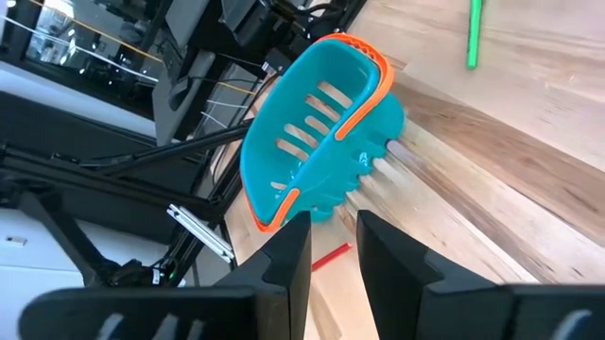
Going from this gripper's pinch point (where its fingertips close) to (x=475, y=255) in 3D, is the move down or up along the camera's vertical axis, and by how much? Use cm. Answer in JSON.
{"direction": "down", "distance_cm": 5.6}

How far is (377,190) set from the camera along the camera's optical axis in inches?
14.27

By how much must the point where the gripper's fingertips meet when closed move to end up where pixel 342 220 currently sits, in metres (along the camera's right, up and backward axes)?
(0.033, -0.046, -0.278)

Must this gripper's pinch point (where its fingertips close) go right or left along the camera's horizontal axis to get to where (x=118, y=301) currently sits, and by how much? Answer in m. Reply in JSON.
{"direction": "left", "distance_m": 0.032}

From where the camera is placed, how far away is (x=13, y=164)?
0.43 metres

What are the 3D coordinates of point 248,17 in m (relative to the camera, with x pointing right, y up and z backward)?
(-0.089, 0.226, -0.452)

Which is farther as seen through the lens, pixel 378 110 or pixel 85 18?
pixel 85 18

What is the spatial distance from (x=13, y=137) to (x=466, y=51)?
3.25 m

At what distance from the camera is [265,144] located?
44.9 centimetres

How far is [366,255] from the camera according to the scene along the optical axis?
92mm

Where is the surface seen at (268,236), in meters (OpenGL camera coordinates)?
(-0.063, -0.108, -0.494)

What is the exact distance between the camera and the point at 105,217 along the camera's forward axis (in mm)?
2627

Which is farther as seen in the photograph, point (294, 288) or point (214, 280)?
point (214, 280)

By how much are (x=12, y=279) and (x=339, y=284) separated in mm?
3077

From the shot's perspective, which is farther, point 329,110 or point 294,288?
point 329,110

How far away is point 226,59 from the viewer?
0.91 metres

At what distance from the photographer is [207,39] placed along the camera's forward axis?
84.9 centimetres

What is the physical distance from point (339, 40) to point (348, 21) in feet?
0.58

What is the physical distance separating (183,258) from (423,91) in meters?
0.60

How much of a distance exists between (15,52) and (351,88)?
11.864ft

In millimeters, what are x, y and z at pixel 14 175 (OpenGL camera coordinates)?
(-425, -8, -439)

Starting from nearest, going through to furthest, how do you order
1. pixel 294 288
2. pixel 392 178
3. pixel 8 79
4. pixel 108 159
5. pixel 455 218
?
pixel 294 288, pixel 455 218, pixel 392 178, pixel 108 159, pixel 8 79

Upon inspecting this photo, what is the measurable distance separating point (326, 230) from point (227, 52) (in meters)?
0.69

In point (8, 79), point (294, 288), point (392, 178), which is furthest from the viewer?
point (8, 79)

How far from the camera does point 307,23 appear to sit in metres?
0.52

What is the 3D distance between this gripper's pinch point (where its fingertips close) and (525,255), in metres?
0.21

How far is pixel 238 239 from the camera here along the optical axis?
1.834 feet
